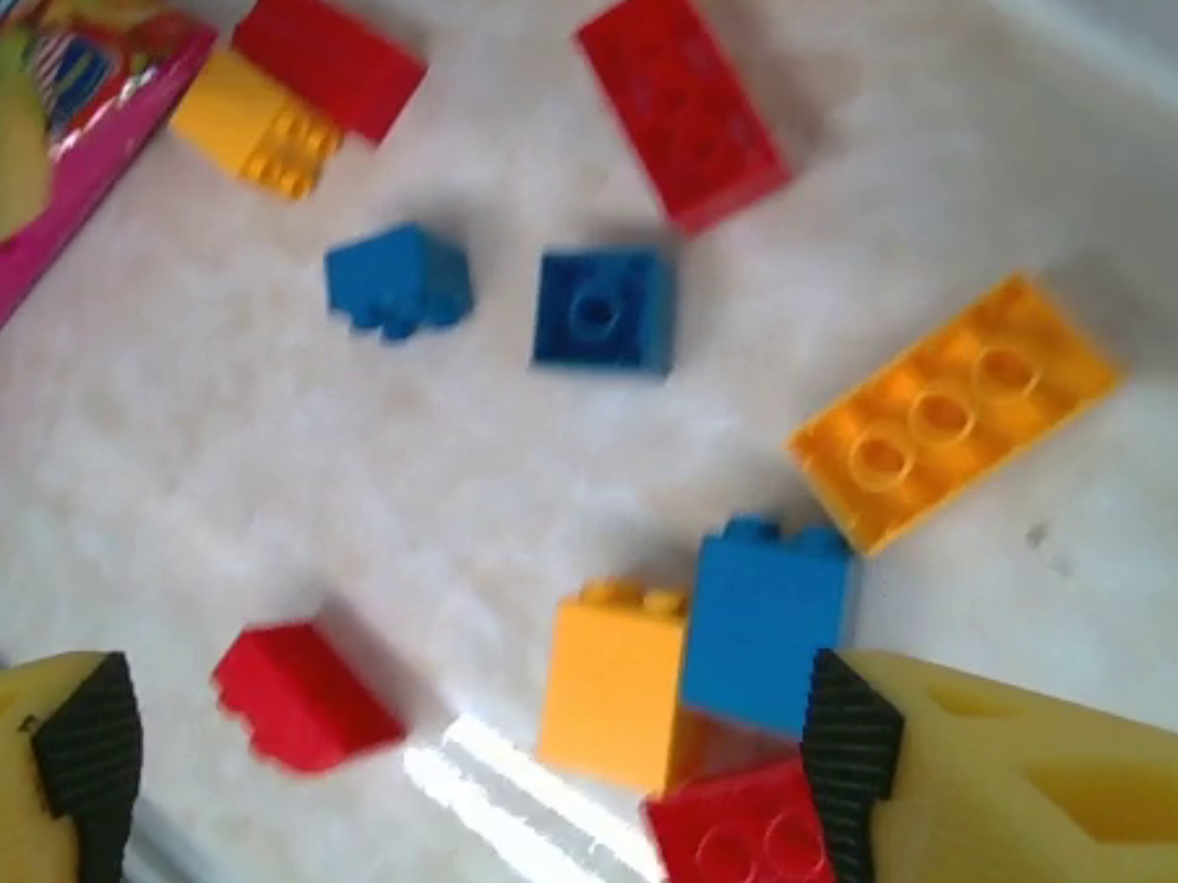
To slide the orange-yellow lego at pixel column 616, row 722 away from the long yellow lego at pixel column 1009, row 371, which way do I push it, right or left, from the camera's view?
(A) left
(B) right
(A) left
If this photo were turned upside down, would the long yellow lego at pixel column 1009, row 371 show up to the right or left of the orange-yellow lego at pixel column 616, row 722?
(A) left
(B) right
(A) left
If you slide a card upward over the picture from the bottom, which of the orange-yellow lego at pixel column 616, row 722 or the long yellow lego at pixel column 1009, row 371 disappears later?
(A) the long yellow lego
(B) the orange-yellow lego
(A) the long yellow lego
